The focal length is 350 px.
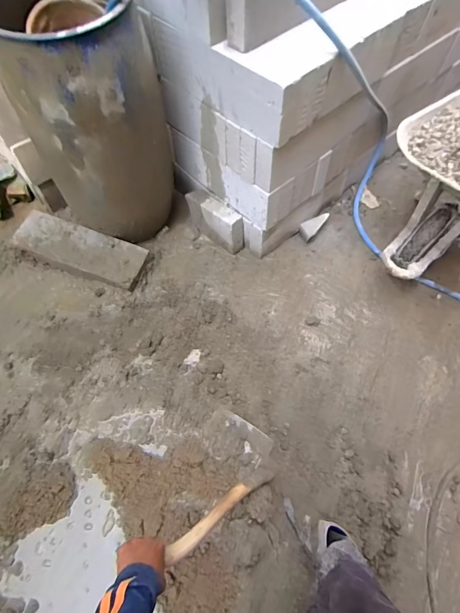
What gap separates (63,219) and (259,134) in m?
1.186

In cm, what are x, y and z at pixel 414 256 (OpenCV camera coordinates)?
(77.8, -21.1, 148.3)

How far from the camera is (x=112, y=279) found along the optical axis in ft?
5.138

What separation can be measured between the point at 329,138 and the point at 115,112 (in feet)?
2.659

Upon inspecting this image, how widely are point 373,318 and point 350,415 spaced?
0.466 meters

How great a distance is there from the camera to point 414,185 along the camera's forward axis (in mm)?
2032

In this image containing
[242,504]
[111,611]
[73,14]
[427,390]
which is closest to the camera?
[111,611]

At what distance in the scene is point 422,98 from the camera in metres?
1.880

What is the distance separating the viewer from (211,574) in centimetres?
92.2

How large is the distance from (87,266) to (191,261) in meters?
0.480

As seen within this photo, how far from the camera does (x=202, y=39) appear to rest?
110.6 cm

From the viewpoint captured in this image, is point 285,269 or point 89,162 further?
point 285,269

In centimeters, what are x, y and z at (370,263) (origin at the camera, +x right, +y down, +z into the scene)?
(69.6, -21.4, 174.3)

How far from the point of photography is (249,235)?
1.645 m

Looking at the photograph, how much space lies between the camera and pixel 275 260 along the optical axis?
1716 millimetres

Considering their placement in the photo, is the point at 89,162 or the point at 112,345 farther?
the point at 112,345

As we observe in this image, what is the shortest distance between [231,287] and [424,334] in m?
0.893

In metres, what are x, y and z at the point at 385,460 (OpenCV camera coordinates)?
(0.580, 0.573, 1.311)

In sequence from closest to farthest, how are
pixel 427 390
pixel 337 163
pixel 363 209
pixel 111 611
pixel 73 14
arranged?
pixel 111 611 < pixel 73 14 < pixel 427 390 < pixel 337 163 < pixel 363 209

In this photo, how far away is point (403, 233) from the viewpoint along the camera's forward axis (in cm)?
154.6

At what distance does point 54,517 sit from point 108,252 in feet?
3.413

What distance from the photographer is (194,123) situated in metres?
1.451

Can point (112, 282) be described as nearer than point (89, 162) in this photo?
No
